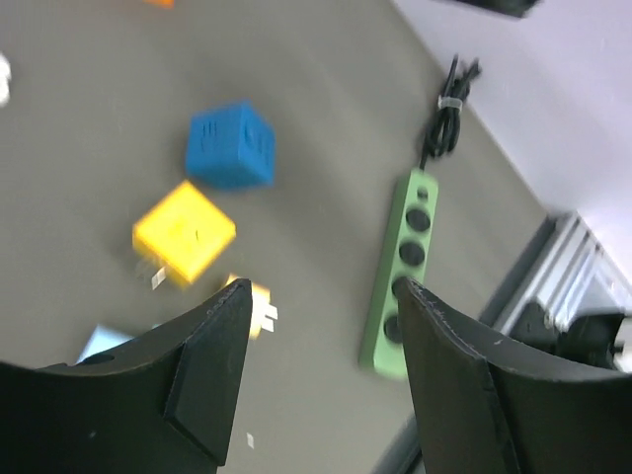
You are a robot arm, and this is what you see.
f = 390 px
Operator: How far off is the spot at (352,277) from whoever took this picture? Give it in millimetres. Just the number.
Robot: 441
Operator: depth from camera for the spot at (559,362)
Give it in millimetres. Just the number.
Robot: 70
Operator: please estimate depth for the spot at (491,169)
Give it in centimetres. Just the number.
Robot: 60.0
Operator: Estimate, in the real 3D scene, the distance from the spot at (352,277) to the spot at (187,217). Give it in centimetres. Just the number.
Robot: 20.1
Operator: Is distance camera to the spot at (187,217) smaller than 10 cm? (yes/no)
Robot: no
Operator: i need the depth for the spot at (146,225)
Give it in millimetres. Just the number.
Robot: 302
